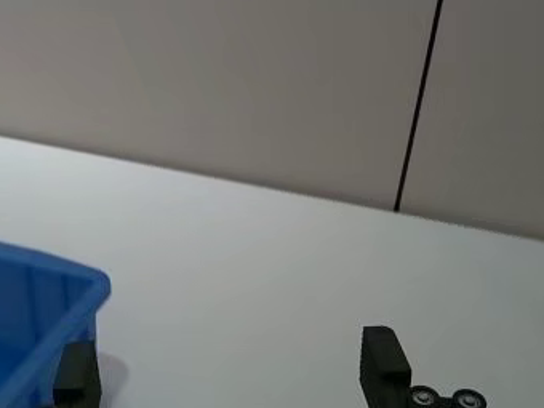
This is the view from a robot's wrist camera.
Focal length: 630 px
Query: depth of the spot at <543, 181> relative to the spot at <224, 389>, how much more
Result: 159 mm
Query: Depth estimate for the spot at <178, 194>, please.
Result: 568 mm
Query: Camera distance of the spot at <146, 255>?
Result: 489 mm
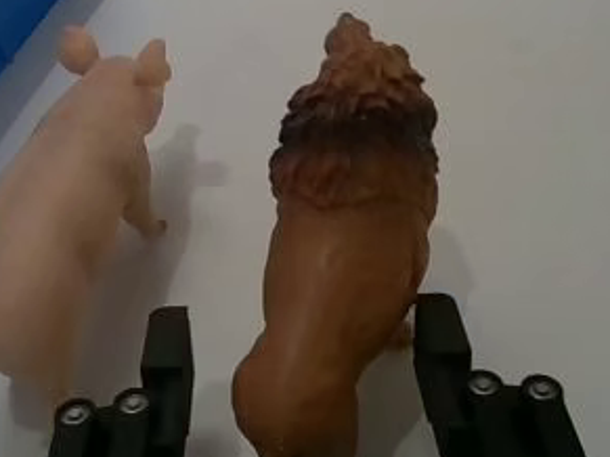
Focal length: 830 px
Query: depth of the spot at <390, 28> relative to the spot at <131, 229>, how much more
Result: 37 mm
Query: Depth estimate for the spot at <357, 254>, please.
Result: 156 mm
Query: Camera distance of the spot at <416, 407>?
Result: 190 mm
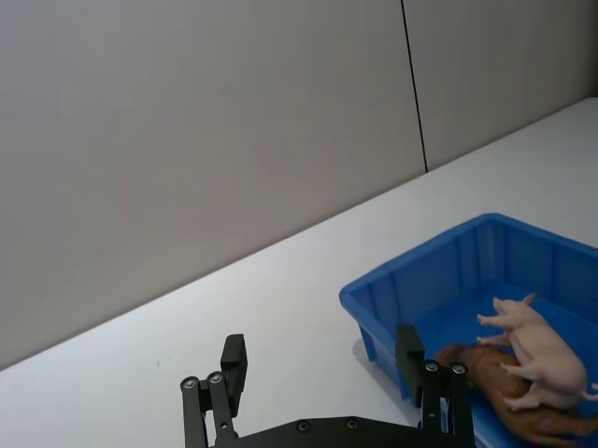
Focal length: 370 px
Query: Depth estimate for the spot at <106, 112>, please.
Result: 425 mm
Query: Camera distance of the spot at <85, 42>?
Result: 400 mm
